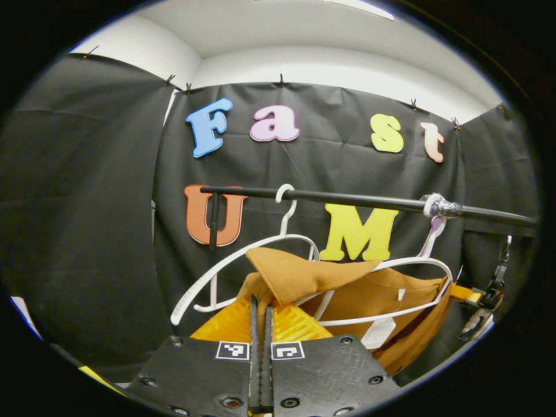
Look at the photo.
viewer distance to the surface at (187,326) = 74.1 centimetres.
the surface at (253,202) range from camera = 72.0 centimetres.
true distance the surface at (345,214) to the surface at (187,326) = 104.6 centimetres.
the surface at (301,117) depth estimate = 71.6 centimetres.
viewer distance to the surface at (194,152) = 75.4 centimetres.
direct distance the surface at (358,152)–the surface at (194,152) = 71.8 centimetres.
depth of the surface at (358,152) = 69.2 centimetres.
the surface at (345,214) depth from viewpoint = 66.7 centimetres.
